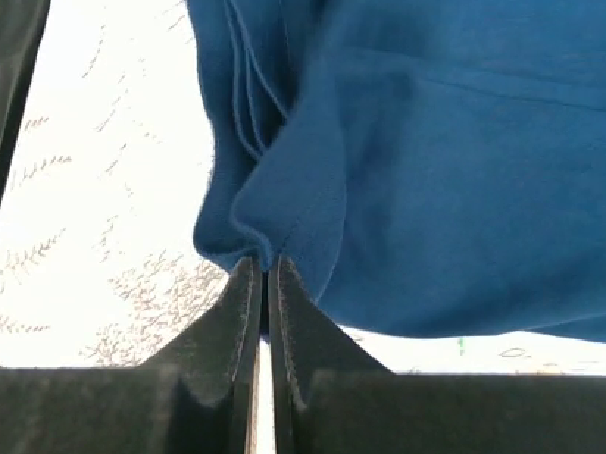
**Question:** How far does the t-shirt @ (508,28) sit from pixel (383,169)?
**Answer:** approximately 6.8 cm

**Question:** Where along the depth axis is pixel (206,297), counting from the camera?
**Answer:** approximately 23.1 cm

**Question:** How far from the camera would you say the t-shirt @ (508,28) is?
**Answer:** approximately 20.7 cm

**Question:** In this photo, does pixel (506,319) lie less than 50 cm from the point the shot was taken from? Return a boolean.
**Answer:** true

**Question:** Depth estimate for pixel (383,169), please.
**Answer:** approximately 20.9 cm

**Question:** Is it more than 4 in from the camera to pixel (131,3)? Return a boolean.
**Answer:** true

